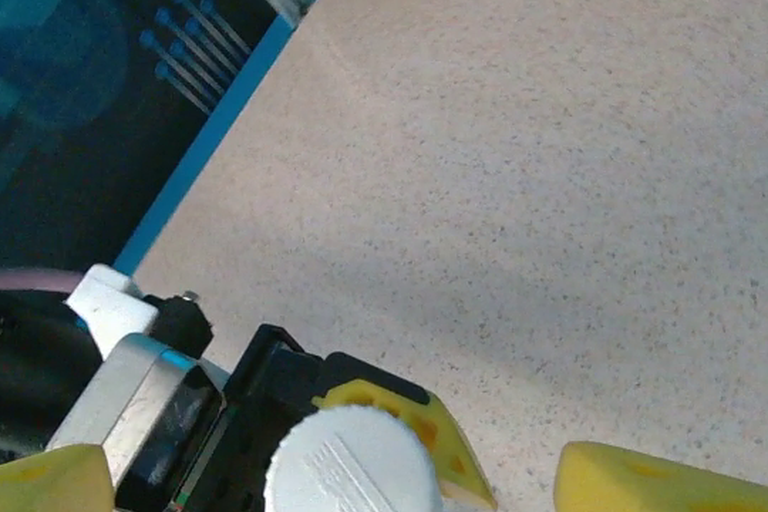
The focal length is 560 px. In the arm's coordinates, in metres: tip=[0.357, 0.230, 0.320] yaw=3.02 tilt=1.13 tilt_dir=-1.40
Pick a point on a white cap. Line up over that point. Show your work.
White cap: at (352, 487)
Spot straight below the gripper: (430, 508)
Offset right in the picture ≈ -0.016 m
Offset up in the picture ≈ 0.005 m
Picture right, in the arm's axes = (cos(yaw), sin(yaw)) = (cos(3.02), sin(3.02)) = (-0.993, 0.121)
Picture up, in the arm's axes = (-sin(yaw), cos(yaw)) = (-0.121, -0.993)
Move = offset right · picture right + offset up · picture up = -0.016 · (-0.993, 0.121) + 0.005 · (-0.121, -0.993) = (0.015, -0.007) m
Target = tip + move = (0.357, 0.230) + (0.015, -0.007) = (0.372, 0.223) m
Length of the move = √(0.015² + (-0.007)²) = 0.017 m
Lined up to begin with (within 0.02 m)? 0.017 < 0.02, so yes
